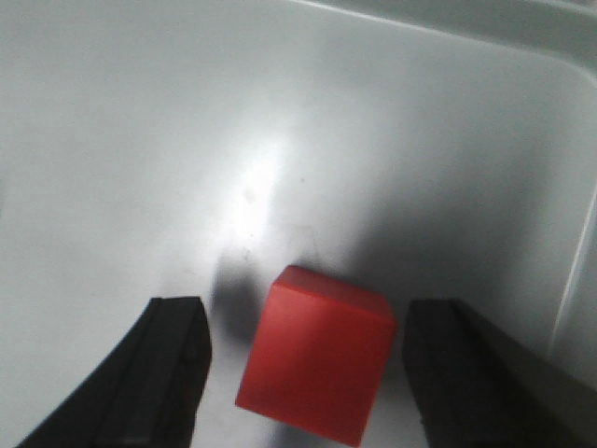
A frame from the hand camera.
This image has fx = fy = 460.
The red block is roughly 3.5cm across.
